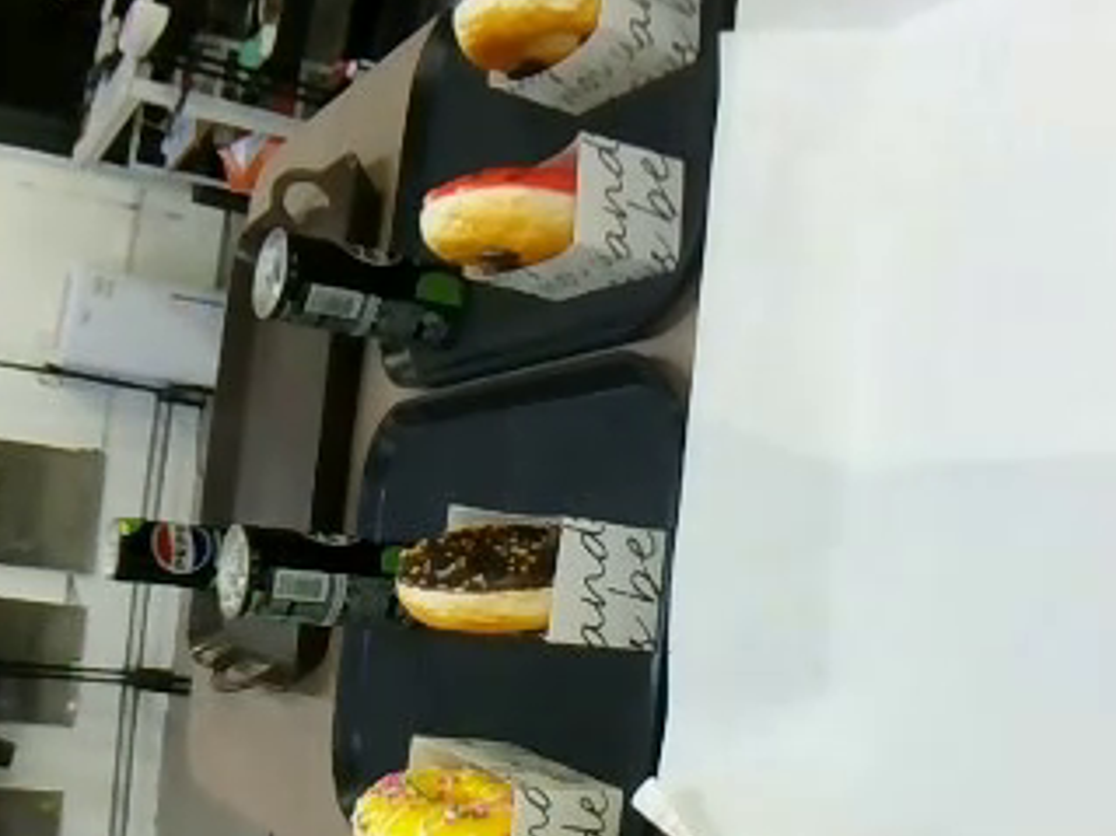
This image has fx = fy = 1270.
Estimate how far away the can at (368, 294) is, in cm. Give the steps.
Physical span ≈ 12.1 cm
Endpoints: (256, 268), (460, 317)
Span in pixels = √((460 − 256)² + (317 − 268)²) = 210 px
Distance = focal length × physical span ÷ span in pixels = 1270 × 12.1 ÷ 210 = 73.2 cm
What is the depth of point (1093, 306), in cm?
34.8
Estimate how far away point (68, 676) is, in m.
3.873
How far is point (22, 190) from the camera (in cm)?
378.6
